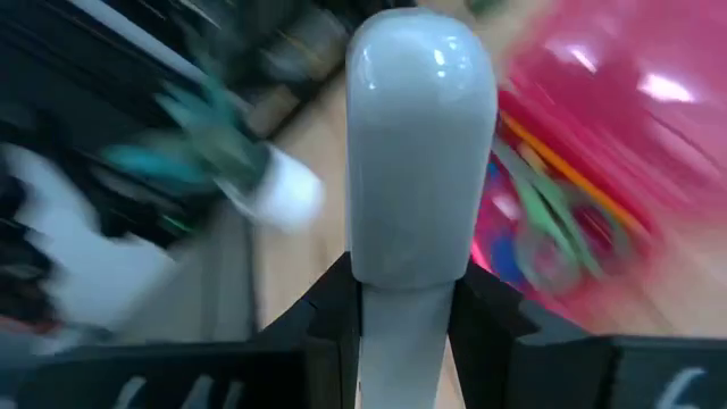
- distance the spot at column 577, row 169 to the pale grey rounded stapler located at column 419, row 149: 0.267 metres
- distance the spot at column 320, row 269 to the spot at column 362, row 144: 0.387 metres
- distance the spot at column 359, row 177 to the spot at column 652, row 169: 0.269 metres
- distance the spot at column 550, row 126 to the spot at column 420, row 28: 0.293 metres
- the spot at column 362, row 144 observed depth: 0.069 metres
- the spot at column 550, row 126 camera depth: 0.316 metres
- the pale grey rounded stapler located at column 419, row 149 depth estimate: 0.068 metres
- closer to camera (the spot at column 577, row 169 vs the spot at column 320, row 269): the spot at column 577, row 169
